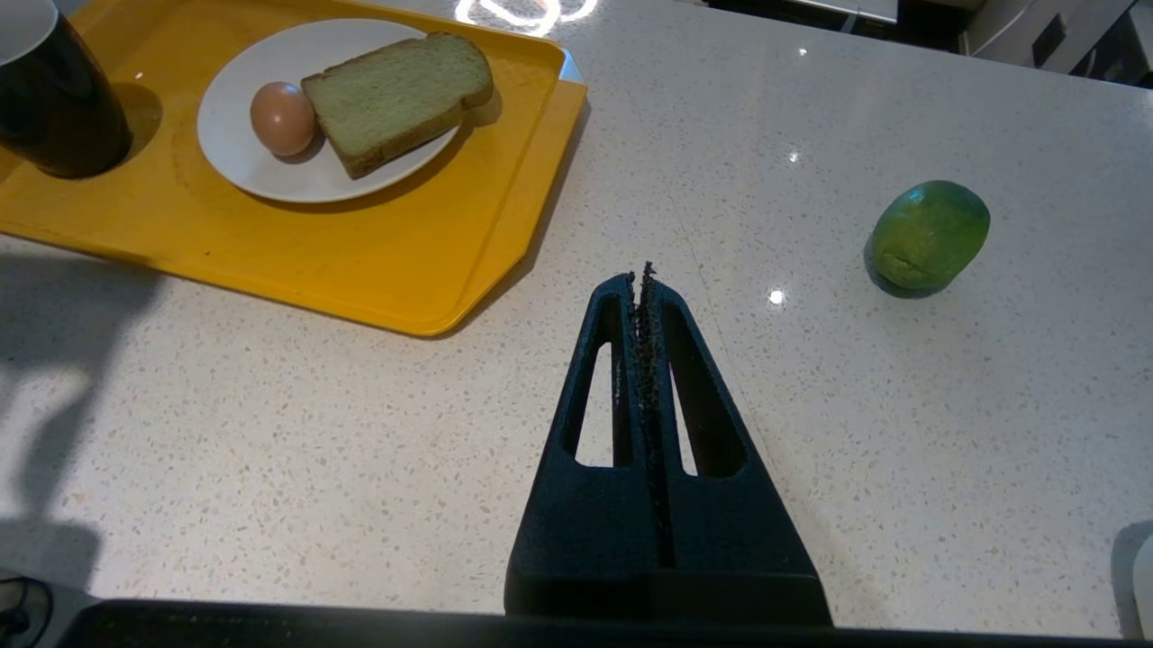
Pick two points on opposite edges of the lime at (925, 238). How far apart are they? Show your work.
Actual span ≈ 5.9 cm
Endpoints: (890, 203), (960, 273)
Span in pixels = √((960 - 890)² + (273 - 203)²) = 99 px
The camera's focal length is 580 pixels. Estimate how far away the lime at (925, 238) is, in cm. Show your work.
Distance = focal length · actual span / span in pixels = 580 · 5.9 / 99 = 34.6 cm
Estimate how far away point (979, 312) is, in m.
0.381
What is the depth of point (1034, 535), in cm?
31.1
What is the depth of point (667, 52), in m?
0.504
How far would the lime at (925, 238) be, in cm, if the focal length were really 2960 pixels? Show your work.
Distance = focal length · actual span / span in pixels = 2960 · 5.9 / 99 = 176.4 cm
